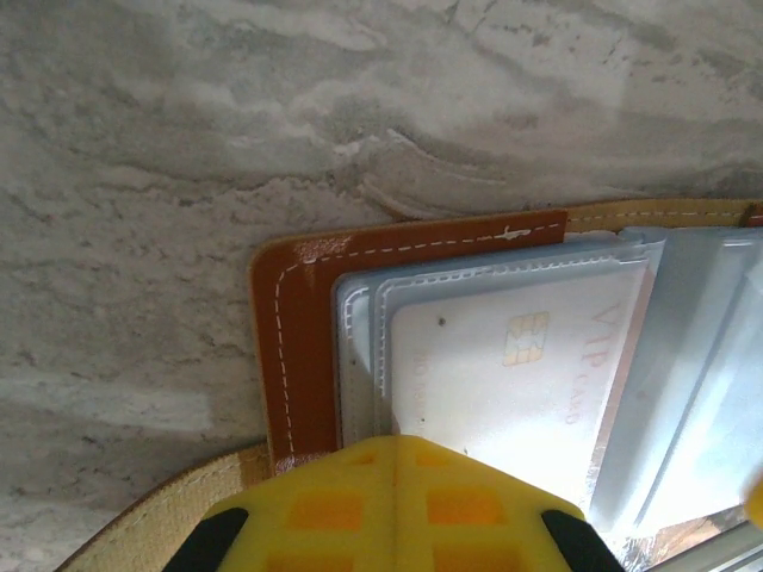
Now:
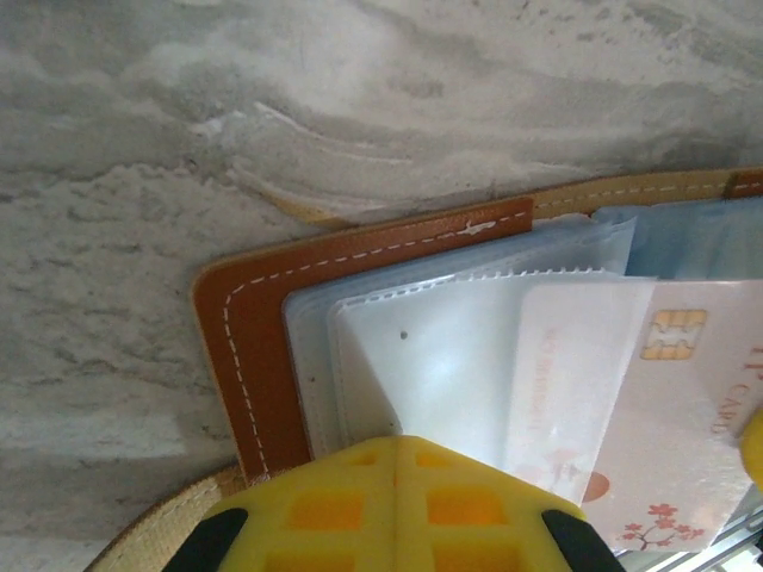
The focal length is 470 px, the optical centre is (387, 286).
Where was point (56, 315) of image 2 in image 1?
[206, 303]
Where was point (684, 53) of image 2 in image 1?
[742, 93]
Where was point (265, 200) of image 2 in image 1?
[384, 212]
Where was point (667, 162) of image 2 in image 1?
[720, 189]
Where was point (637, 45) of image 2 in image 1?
[702, 86]
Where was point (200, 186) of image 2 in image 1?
[335, 197]
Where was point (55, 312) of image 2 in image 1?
[206, 301]
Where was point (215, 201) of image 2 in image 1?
[344, 211]
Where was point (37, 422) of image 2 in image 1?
[175, 396]
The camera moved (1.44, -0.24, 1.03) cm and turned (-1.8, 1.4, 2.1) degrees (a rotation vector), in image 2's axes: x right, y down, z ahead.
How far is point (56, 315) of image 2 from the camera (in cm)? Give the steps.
Same point in image 1: (206, 303)
Lens distortion: small
Corrected for the turn = (206, 303) rotated by (1.8, -1.4, -2.1) degrees = (193, 295)
Shift in x = 193 - 56 = 137 px
Pixels from centre = 193 - 387 = -194 px
Depth = (focal length × move right - pixels from centre × move ahead) / shift = (470 × 1.44 - (-194) × 1.03) / 137 = (676.8 - (-199.82)) / 137 = 876.62 / 137 = 6.4 cm
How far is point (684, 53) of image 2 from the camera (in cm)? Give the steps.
Same point in image 1: (742, 93)
Lens distortion: small
Corrected for the turn = (742, 93) rotated by (1.8, -1.4, -2.1) degrees = (722, 66)
Shift in x = 722 - 684 = 38 px
Pixels from centre = 722 - 387 = 335 px
Depth = (focal length × move right - pixels from centre × move ahead) / shift = (470 × 1.44 - 335 × 1.03) / 38 = (676.8 - 345.05) / 38 = 331.75 / 38 = 8.7 cm
